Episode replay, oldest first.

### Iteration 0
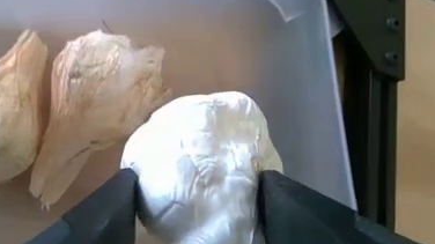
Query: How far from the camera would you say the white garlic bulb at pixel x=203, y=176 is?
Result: 9.6 cm
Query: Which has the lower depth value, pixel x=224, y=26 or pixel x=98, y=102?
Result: Pixel x=98, y=102
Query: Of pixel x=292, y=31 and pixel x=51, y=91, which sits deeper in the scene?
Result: Pixel x=292, y=31
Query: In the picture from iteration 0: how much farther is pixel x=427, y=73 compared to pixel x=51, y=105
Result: 13.3 cm

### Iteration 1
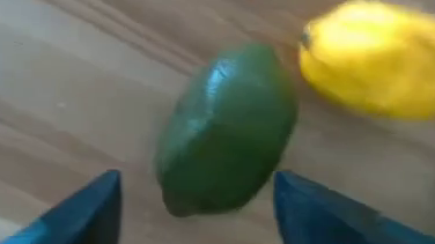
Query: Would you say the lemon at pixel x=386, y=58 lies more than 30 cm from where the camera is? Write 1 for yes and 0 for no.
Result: 0
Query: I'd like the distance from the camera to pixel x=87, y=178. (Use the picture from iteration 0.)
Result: 15.4 cm
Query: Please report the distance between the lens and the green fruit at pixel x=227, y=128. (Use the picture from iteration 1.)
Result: 13.5 cm

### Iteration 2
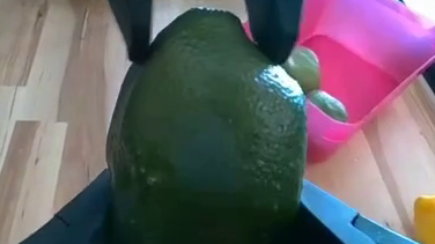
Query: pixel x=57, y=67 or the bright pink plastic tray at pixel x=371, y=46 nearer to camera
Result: Pixel x=57, y=67

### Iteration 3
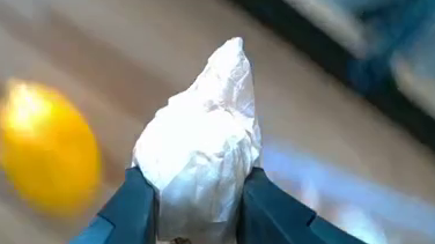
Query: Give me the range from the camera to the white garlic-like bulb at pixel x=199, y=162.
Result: 9.1 cm
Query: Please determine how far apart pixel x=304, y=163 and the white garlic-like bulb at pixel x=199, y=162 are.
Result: 18.0 cm

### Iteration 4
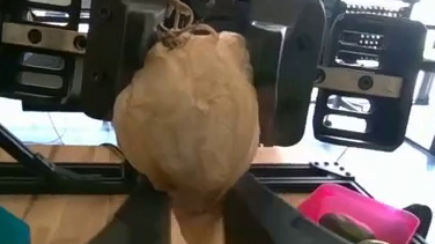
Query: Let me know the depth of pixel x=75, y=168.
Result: 62.0 cm
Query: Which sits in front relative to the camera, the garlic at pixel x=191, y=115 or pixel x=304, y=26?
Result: The garlic at pixel x=191, y=115
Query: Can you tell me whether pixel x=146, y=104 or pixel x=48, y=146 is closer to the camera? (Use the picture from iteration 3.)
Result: Pixel x=48, y=146

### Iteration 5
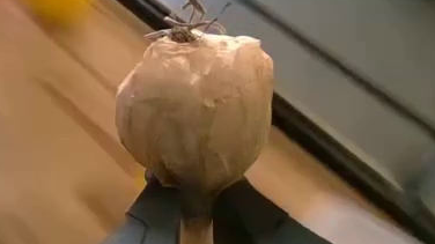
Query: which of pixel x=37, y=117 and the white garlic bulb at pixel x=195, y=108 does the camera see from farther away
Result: Pixel x=37, y=117
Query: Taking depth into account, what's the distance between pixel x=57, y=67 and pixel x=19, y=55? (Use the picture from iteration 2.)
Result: 4.2 cm
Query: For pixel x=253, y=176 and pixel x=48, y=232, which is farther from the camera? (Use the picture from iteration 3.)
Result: Pixel x=48, y=232
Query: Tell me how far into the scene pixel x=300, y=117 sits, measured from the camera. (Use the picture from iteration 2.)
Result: 8.5 cm
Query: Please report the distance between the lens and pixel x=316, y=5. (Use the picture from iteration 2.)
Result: 42.1 cm
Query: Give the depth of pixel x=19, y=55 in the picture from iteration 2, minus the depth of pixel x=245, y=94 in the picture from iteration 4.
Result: 25.1 cm
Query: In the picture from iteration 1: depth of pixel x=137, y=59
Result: 17.2 cm
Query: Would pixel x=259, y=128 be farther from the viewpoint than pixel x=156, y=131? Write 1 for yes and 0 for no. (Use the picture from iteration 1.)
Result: 0
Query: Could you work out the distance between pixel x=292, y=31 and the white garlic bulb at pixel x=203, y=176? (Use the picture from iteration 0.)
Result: 8.7 cm
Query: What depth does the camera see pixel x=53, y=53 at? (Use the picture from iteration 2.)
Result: 35.6 cm
